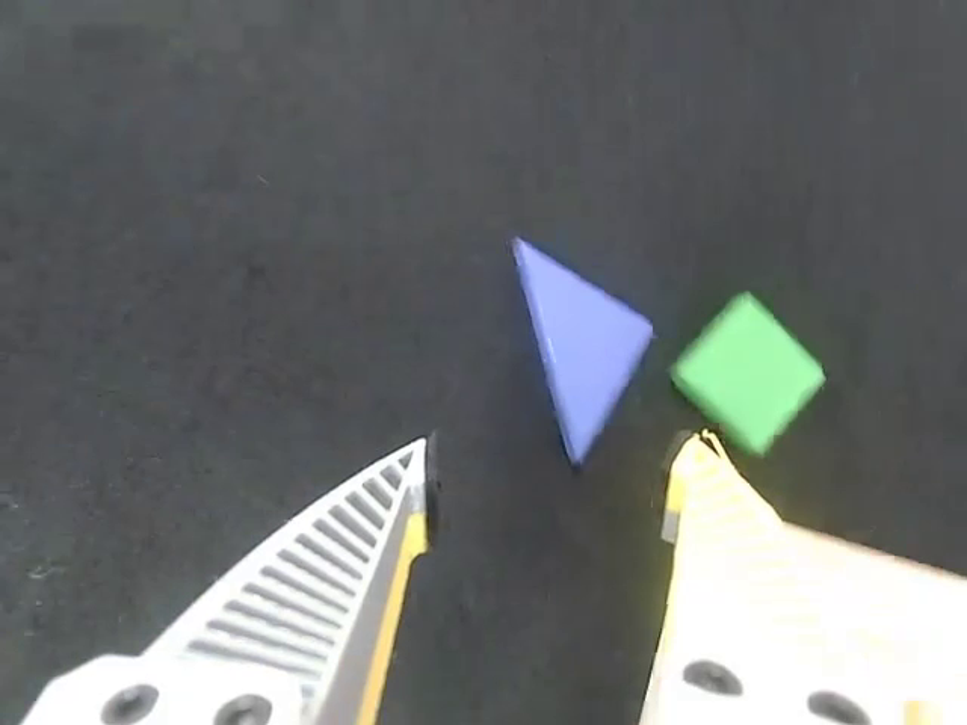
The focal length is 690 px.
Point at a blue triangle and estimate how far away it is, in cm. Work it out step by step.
Position in the image: (593, 339)
Endpoints: (541, 352), (649, 324)
Span in the image = sqrt((649 - 541)^2 + (352 - 324)^2) = 112 px
Physical span: about 3.4 cm
Depth = focal length * physical span / span in the image = 690 * 3.4 / 112 = 20.9 cm
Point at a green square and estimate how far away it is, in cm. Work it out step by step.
Position in the image: (747, 370)
Endpoints: (703, 331), (794, 415)
Span in the image = sqrt((794 - 703)^2 + (415 - 331)^2) = 124 px
Physical span: about 3.6 cm
Depth = focal length * physical span / span in the image = 690 * 3.6 / 124 = 20.0 cm
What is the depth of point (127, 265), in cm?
18.2
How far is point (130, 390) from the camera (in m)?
0.178
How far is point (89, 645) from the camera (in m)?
0.169
